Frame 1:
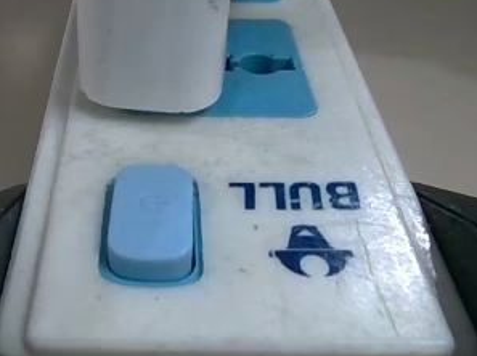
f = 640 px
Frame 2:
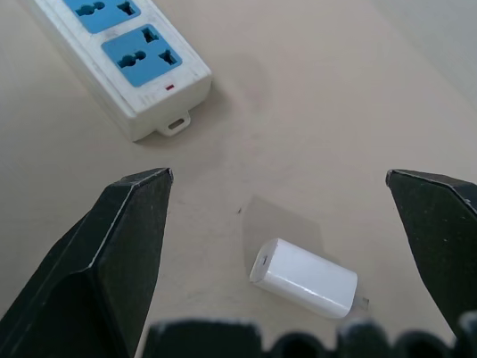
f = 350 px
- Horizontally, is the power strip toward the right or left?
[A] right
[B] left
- B
